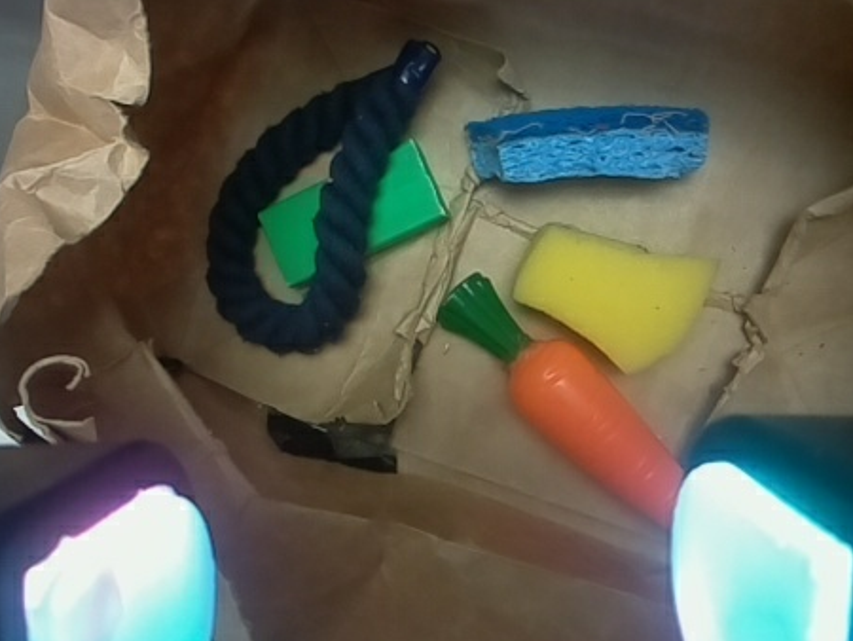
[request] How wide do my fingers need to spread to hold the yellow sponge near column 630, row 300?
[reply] 0.032m
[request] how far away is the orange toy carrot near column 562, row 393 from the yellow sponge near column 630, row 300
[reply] 0.037m
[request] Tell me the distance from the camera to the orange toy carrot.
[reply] 0.200m
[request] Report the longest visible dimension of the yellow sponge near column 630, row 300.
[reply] 0.056m
